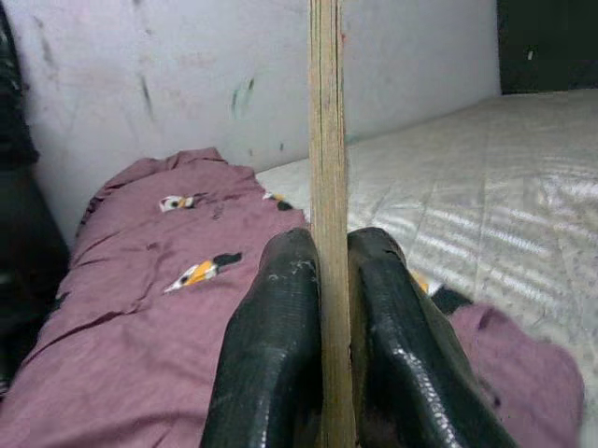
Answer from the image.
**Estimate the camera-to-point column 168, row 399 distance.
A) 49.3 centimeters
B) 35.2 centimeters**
B

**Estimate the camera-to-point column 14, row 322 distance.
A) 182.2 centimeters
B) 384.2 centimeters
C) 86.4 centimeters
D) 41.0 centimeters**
C

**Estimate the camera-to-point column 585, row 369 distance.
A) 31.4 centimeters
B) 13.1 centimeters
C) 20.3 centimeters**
A

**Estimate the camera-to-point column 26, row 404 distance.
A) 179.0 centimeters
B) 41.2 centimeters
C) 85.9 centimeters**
B

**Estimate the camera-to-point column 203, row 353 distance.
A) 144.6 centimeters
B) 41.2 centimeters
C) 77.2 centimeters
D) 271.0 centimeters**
B

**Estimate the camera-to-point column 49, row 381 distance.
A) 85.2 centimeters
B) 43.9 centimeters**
B

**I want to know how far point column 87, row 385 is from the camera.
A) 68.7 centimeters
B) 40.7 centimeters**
B

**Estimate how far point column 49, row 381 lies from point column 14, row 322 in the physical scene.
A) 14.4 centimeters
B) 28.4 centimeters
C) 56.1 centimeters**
C

